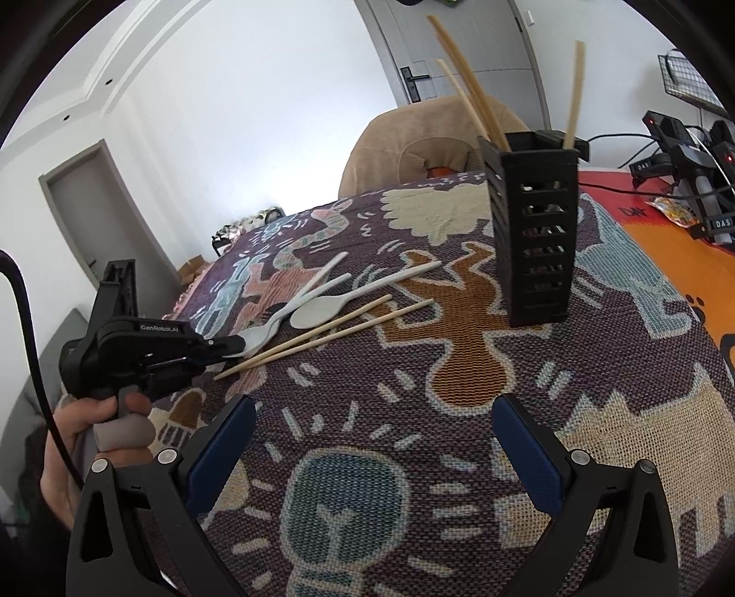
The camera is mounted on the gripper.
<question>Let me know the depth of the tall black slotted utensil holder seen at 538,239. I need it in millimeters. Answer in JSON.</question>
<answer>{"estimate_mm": 140}</answer>
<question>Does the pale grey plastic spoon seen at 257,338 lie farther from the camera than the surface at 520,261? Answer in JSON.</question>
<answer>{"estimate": true}</answer>
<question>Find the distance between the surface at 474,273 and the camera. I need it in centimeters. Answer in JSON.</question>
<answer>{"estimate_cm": 24.7}</answer>
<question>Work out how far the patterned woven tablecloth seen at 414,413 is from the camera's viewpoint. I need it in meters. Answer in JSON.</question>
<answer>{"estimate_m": 0.167}</answer>
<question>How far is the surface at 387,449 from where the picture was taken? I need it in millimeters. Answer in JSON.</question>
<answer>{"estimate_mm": 152}</answer>
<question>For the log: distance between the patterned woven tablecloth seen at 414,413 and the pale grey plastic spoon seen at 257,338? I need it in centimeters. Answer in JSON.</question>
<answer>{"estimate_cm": 17.9}</answer>
